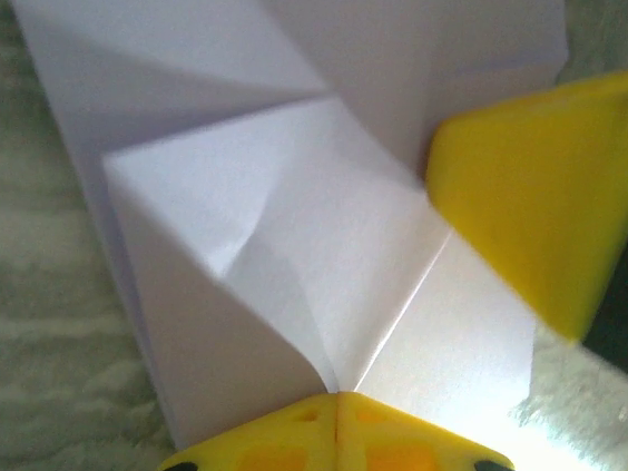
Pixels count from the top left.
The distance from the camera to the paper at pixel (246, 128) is 2.6 in.
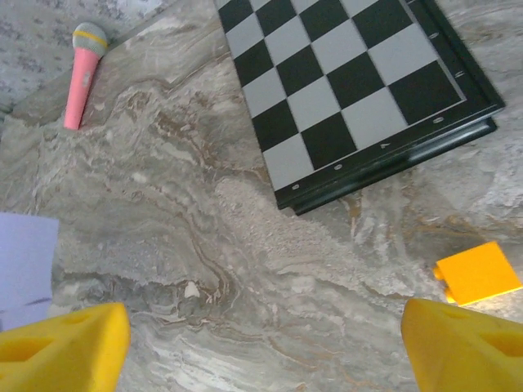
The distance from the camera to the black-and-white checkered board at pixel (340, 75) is 10.8 in.
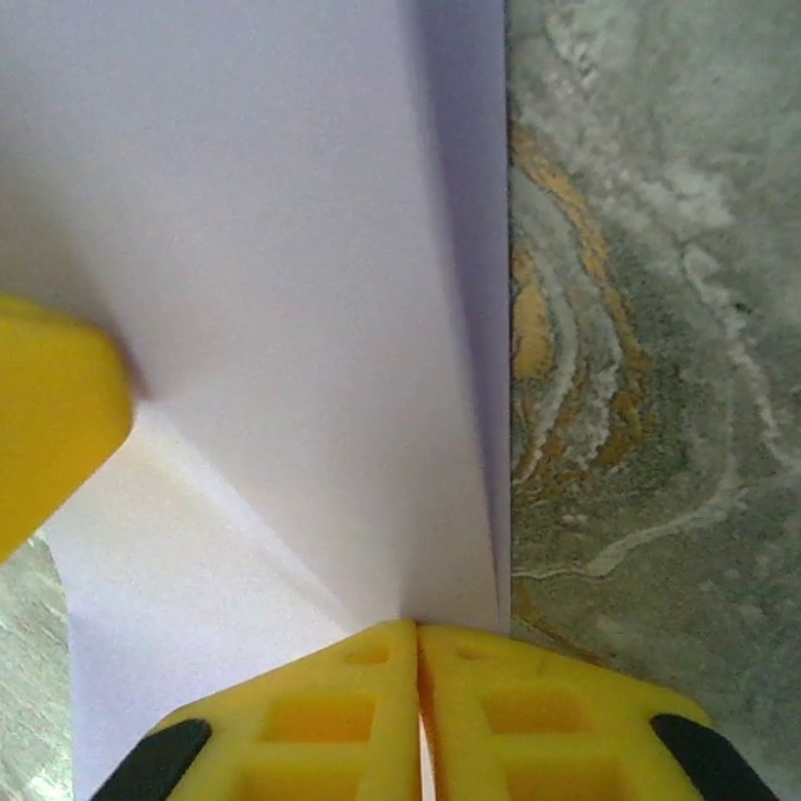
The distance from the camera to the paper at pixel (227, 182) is 2.8 in.
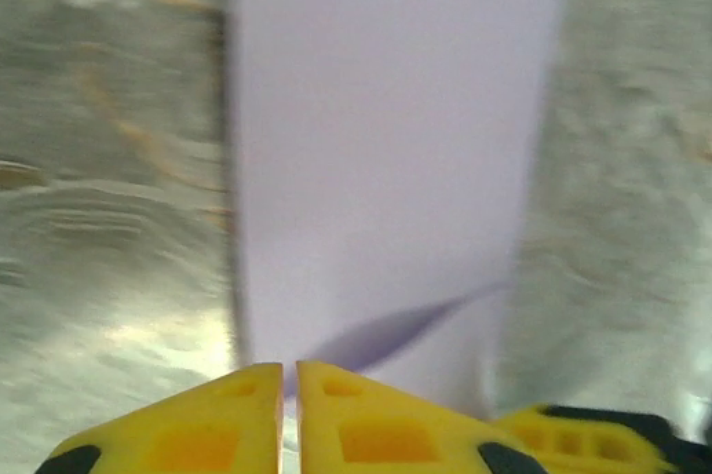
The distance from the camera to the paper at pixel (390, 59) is 5.1 in.
